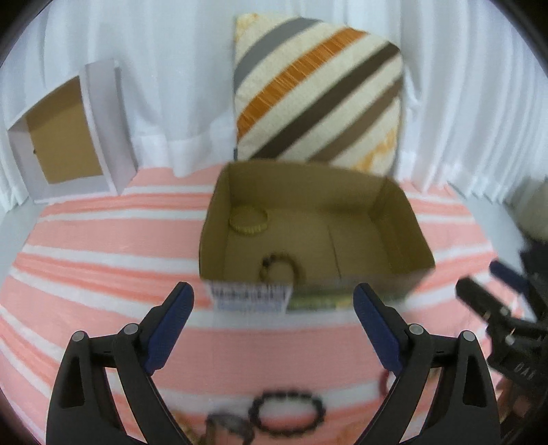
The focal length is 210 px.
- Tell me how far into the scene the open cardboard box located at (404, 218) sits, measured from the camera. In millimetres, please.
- Roughly 283 millimetres from the viewpoint.
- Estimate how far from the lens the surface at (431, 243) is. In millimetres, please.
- About 346 millimetres from the camera.
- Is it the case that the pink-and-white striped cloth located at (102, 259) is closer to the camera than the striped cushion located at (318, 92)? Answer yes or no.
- yes
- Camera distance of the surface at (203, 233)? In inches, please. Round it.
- Looks like 9 inches.
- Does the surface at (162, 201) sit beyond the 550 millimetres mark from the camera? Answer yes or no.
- no
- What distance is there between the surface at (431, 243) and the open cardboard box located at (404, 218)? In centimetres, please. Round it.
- About 15 centimetres, straight-line.
